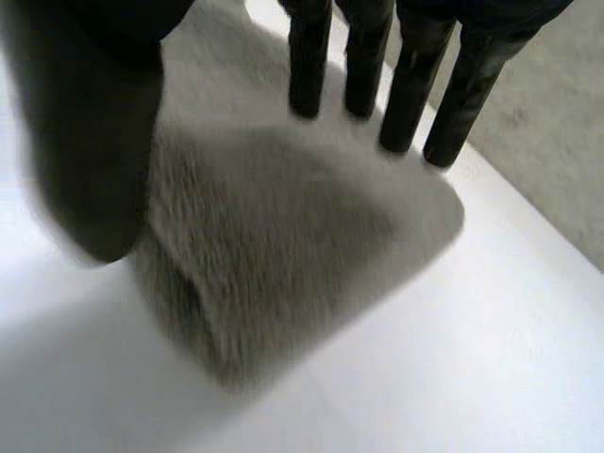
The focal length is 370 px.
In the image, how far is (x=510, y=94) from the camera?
21.60 inches

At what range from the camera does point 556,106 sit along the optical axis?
1.698 feet

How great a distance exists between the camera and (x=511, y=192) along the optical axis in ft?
1.794

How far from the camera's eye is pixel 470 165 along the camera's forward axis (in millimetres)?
536

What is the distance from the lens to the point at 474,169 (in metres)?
0.535

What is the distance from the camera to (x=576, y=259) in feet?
1.655

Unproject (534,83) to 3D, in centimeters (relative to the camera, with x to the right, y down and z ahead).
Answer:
(33.8, -20.0, 52.7)

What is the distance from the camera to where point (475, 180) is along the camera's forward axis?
50.9 cm

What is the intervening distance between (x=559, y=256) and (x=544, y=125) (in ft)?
0.625

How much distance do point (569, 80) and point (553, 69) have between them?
26 millimetres

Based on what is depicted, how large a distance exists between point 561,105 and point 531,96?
3.9 cm

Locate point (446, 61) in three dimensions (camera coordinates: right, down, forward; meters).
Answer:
(0.237, -0.259, 0.592)

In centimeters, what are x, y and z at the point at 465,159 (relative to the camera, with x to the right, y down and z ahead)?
(24.5, -9.5, 54.4)

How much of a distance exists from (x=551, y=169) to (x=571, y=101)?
94 millimetres

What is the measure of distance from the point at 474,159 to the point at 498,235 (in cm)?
17.0

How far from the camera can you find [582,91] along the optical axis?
49.7cm

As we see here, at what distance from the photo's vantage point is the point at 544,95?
523 millimetres

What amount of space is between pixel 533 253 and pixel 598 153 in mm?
188
